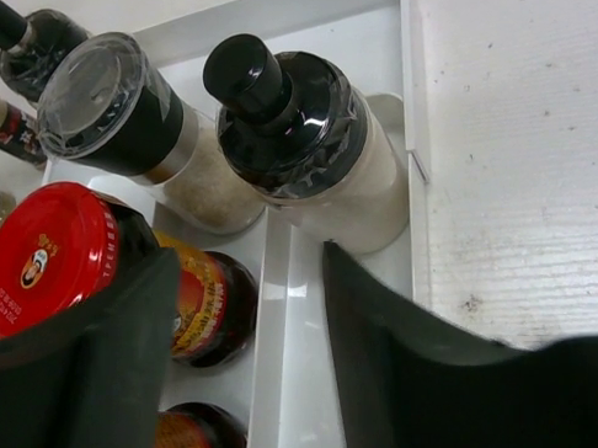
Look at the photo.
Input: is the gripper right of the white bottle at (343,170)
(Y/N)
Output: N
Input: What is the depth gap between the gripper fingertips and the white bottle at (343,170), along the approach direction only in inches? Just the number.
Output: 1.8
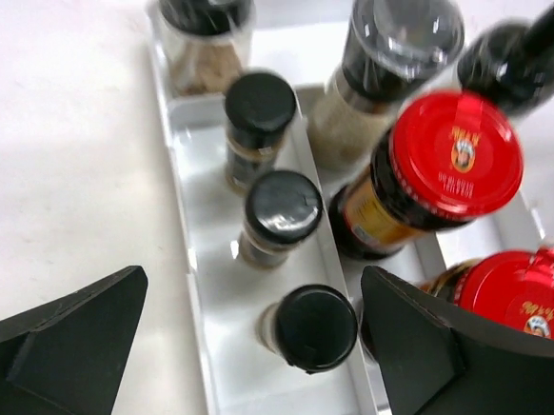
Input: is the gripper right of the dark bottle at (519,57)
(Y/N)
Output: N
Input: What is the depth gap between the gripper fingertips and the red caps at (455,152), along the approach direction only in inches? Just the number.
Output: 2.3
